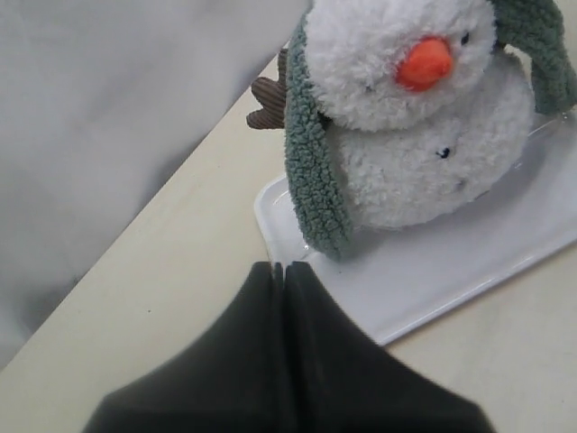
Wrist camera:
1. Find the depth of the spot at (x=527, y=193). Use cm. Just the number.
32.4
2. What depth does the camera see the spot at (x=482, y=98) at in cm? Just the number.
28.6
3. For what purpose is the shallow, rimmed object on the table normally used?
Holding or carrying items
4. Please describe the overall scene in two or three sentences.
A fluffy white snowman toy with a grey-green scarf, an orange nose and brown arms rests on a white tray. The tray sits on a pale tabletop, and a blurred grey background fills the upper left. A dark gripper extends into view from the bottom of the image.
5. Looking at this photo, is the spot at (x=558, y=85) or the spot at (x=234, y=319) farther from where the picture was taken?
spot at (x=558, y=85)
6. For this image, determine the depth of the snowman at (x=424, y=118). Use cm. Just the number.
28.4
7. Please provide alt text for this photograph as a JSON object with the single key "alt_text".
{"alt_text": "A plush snowman with an orange nose and a grey-green scarf rests on a white tray, with a dark gripper in the foreground."}
